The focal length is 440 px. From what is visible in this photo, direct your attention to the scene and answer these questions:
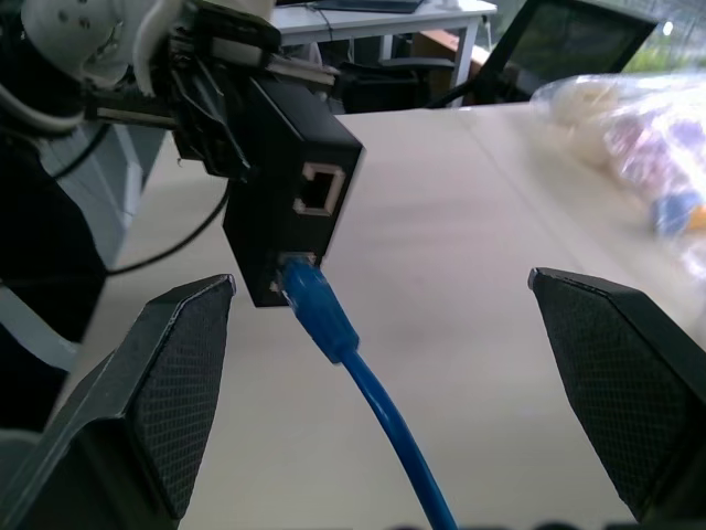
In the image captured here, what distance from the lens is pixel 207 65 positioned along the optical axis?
0.162m

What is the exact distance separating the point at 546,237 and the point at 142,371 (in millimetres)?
390

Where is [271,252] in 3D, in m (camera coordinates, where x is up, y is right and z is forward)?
(0.004, -0.024, 0.141)

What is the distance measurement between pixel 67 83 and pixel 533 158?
1.480 feet

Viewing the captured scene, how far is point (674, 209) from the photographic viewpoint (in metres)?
0.376

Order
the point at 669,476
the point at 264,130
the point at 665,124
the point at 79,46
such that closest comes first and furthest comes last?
the point at 669,476
the point at 264,130
the point at 79,46
the point at 665,124

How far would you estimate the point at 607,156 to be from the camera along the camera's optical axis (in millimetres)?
453

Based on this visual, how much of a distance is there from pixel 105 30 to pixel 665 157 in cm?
45.8

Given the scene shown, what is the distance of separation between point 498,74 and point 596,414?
111.5 centimetres

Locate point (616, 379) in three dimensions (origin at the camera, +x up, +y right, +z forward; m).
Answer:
(-0.019, 0.045, 0.071)

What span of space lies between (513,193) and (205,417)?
429 mm

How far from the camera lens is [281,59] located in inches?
7.05

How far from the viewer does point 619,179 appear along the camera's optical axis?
44.2 cm

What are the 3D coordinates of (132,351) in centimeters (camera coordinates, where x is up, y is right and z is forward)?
(-1.3, -3.3, 6.6)

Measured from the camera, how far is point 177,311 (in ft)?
0.241

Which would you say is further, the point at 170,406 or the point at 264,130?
the point at 264,130

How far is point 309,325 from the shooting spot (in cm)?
13.0

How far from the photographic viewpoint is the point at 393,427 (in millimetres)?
96

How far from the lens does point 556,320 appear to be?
0.303ft

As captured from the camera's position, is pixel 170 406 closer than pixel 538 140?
Yes

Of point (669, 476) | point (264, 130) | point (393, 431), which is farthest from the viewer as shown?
point (264, 130)

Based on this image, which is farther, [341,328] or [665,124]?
[665,124]

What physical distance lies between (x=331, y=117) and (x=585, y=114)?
449mm
